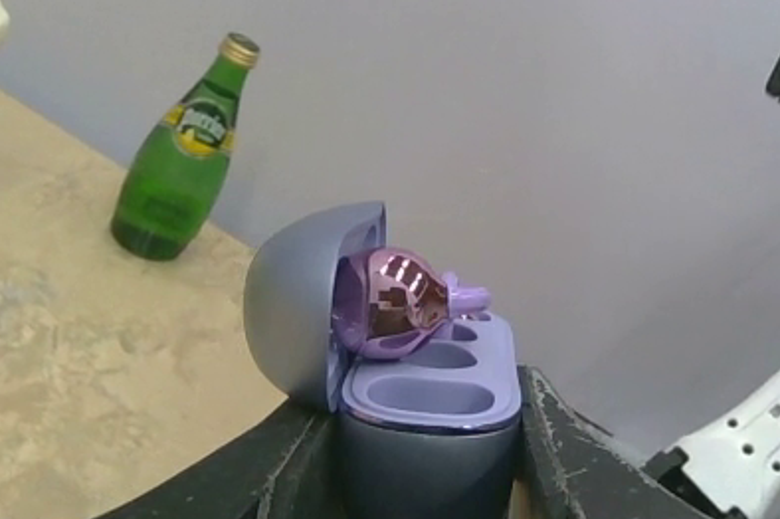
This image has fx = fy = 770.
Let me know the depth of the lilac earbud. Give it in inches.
4.7 in
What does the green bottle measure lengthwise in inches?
7.5 in
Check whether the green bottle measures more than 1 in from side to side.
Yes
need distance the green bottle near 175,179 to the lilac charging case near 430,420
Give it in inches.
20.6 in
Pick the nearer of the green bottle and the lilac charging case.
The lilac charging case
